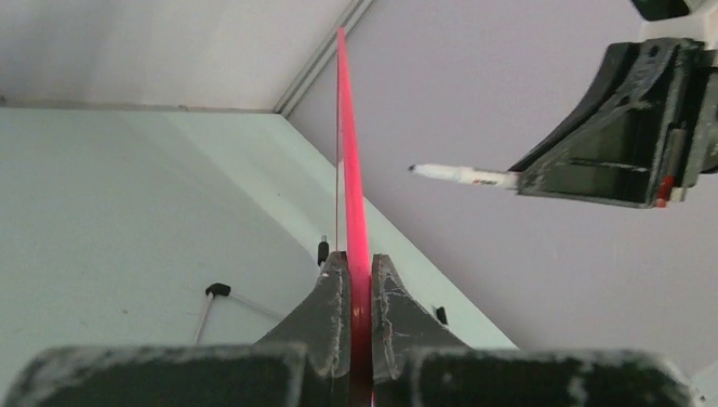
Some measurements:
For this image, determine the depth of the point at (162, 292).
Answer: That's 42.2 centimeters.
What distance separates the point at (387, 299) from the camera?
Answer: 10.0 centimeters from the camera.
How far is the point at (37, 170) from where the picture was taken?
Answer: Around 43.4 centimeters.
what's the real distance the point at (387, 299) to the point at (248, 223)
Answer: My estimate is 51.6 centimeters.
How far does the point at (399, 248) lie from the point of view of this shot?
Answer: 85.2 centimeters or so.
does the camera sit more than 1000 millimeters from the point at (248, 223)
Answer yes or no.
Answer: no
